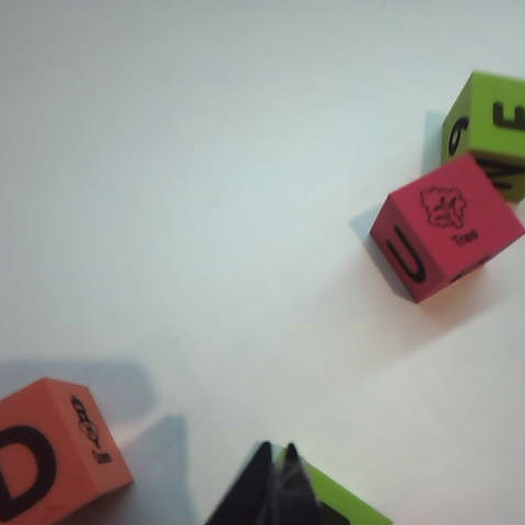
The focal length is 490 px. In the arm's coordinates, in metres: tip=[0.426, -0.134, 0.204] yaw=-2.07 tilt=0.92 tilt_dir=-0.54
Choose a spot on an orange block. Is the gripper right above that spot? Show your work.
Orange block: at (45, 456)
Where the gripper would land: (284, 472)
Error right in the image ≈ -0.090 m
Error up in the image ≈ 0.004 m
Image right, in the arm's axes = (cos(yaw), sin(yaw)) = (cos(-2.07), sin(-2.07)) = (-0.479, -0.878)
Image up, in the arm's axes = (-sin(yaw), cos(yaw)) = (0.878, -0.479)
Move = error right × image right + error up × image up = -0.090 × (-0.479, -0.878) + 0.004 × (0.878, -0.479) = (0.047, 0.077) m
Goal = tip + move = (0.426, -0.134) + (0.047, 0.077) = (0.473, -0.057) m
Length of the move = √(0.047² + 0.077²) = 0.090 m
Lined up (within 0.02 m)? 0.090 ≥ 0.02, so no
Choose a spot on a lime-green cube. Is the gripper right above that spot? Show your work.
Lime-green cube: at (504, 120)
Where the gripper would land: (284, 472)
Error right in the image ≈ 0.109 m
Error up in the image ≈ 0.177 m
Image right, in the arm's axes = (cos(yaw), sin(yaw)) = (cos(-2.07), sin(-2.07)) = (-0.479, -0.878)
Image up, in the arm's axes = (-sin(yaw), cos(yaw)) = (0.878, -0.479)
Move = error right × image right + error up × image up = 0.109 × (-0.479, -0.878) + 0.177 × (0.878, -0.479) = (0.103, -0.180) m
Goal = tip + move = (0.426, -0.134) + (0.103, -0.180) = (0.529, -0.314) m
Length of the move = √(0.103² + (-0.180)²) = 0.207 m
Lined up (within 0.02 m)? 0.207 ≥ 0.02, so no
